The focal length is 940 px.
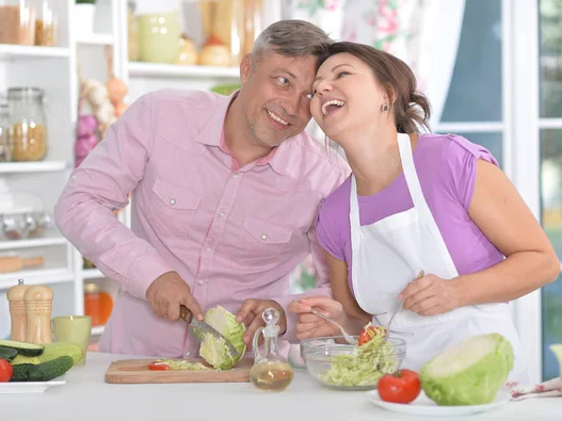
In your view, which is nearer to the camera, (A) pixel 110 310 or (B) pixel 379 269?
(B) pixel 379 269

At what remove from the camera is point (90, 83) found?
3619 mm

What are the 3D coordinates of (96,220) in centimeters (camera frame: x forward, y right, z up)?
(247, -48, -3)

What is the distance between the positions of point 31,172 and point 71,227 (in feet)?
4.03

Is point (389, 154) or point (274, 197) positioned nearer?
point (389, 154)

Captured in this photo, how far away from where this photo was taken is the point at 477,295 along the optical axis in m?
2.04

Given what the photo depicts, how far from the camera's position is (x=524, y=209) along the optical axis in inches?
81.7

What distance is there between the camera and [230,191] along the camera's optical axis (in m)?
2.61

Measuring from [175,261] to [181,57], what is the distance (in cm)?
162

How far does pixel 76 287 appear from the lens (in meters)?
3.61

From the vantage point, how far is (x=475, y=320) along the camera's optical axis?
213 cm

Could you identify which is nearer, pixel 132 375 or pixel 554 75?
pixel 132 375

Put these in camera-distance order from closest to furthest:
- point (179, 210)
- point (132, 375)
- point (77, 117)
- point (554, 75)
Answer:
point (132, 375), point (179, 210), point (77, 117), point (554, 75)

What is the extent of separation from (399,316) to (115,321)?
941 mm

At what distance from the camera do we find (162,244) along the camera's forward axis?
265 centimetres

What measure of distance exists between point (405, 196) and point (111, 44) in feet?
6.22

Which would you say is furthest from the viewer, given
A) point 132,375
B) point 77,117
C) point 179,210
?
point 77,117

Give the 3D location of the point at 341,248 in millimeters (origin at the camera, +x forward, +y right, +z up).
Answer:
(2353, 152, -96)

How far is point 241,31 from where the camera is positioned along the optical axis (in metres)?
4.21

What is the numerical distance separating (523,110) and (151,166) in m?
2.14

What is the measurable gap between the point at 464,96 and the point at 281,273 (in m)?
1.94

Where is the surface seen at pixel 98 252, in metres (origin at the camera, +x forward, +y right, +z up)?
(2.46, -0.48, -0.11)

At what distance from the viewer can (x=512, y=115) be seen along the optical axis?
13.8 feet
